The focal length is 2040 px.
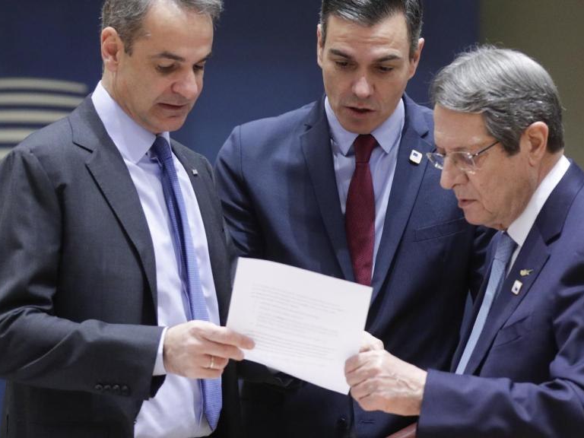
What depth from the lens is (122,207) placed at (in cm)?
481

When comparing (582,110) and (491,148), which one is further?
(582,110)

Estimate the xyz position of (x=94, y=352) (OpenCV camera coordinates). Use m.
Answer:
(-0.43, 0.29, 4.47)

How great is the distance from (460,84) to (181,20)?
0.74 meters

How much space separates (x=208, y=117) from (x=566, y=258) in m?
4.94

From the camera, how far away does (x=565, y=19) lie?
10285 mm

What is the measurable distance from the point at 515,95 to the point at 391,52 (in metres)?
1.20

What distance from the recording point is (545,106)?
461 centimetres

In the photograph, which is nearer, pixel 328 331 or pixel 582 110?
pixel 328 331

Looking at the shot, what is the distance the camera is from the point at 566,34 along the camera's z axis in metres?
10.3

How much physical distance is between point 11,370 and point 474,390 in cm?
103

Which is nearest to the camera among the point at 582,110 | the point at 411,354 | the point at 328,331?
the point at 328,331

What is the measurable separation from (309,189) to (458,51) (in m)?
3.42

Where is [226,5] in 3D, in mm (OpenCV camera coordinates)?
(-295, -957, 9141)

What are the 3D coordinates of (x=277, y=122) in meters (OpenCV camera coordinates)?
(-0.04, -0.29, 6.15)

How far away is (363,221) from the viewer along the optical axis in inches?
225

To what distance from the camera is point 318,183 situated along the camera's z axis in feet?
19.0

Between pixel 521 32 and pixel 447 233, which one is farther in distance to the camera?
pixel 521 32

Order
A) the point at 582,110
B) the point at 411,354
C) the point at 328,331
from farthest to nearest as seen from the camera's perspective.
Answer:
the point at 582,110 → the point at 411,354 → the point at 328,331

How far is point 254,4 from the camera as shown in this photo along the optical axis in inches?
360

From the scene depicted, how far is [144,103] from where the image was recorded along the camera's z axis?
5.04 m

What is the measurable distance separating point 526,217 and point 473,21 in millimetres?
4533

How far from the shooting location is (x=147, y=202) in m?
5.00
